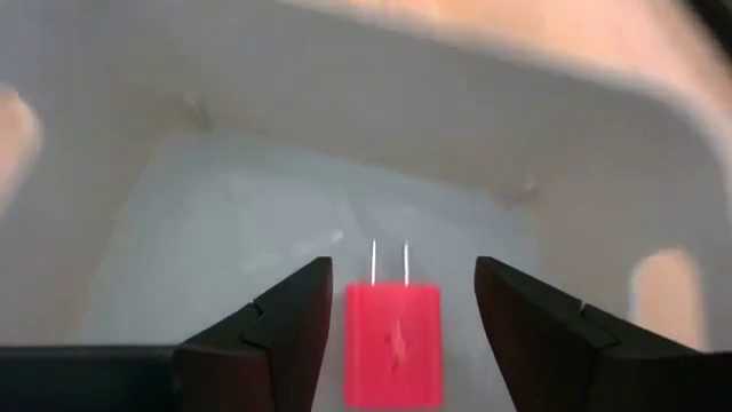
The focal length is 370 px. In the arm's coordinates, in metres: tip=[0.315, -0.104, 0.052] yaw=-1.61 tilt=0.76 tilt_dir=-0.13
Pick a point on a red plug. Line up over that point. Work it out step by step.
Red plug: pixel (395, 330)
Spot straight below the gripper: (397, 279)
Error right in the image: about 0.000 m
Error up in the image: about -0.015 m
Image right, in the arm's axes = (cos(yaw), sin(yaw)) = (cos(-1.61), sin(-1.61)) = (-0.039, -0.999)
Image up, in the arm's axes = (-sin(yaw), cos(yaw)) = (0.999, -0.039)
Move = error right * image right + error up * image up = 0.000 * (-0.039, -0.999) + (-0.015) * (0.999, -0.039) = (-0.015, 0.001) m
New position = tip + move = (0.315, -0.104) + (-0.015, 0.001) = (0.300, -0.103) m
Distance to move = sqrt((-0.015)^2 + 0.001^2) = 0.015 m
Lined up before the move (within 0.02 m)? 0.015 < 0.02, so yes
